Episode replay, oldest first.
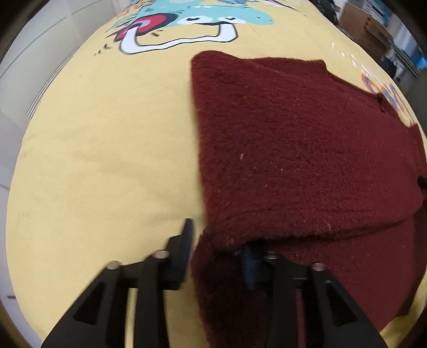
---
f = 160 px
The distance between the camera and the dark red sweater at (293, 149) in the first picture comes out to 4.6 in.
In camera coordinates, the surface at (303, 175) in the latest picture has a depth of 4.3 in.
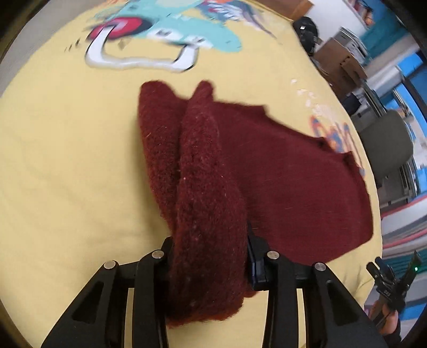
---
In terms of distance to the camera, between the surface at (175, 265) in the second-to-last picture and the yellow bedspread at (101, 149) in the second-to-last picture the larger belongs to the yellow bedspread at (101, 149) in the second-to-last picture.
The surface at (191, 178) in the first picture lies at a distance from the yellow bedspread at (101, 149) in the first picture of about 4.3 in.
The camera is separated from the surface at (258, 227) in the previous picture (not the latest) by 3.5 in.
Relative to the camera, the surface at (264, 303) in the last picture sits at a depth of 6.8 in.
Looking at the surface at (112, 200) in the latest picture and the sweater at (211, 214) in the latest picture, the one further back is the surface at (112, 200) in the latest picture.
